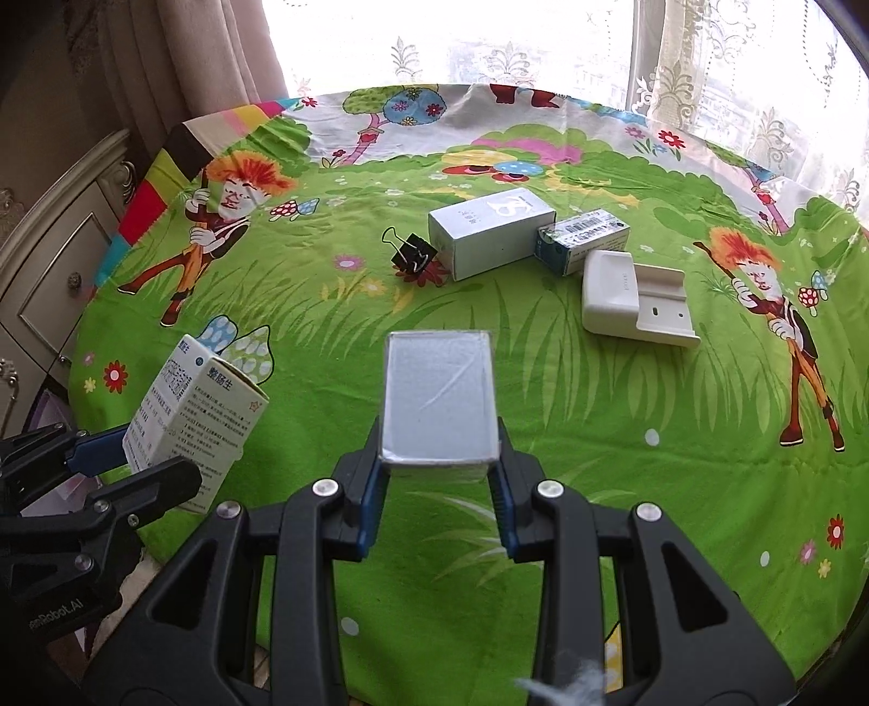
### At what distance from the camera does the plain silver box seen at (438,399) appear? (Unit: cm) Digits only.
9.5

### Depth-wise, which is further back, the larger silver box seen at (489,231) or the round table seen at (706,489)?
larger silver box

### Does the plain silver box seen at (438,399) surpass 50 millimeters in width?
No.

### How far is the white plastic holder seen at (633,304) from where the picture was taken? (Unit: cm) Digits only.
17.0

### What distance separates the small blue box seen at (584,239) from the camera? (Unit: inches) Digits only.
8.1

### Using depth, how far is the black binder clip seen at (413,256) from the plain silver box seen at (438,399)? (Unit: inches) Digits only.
5.8

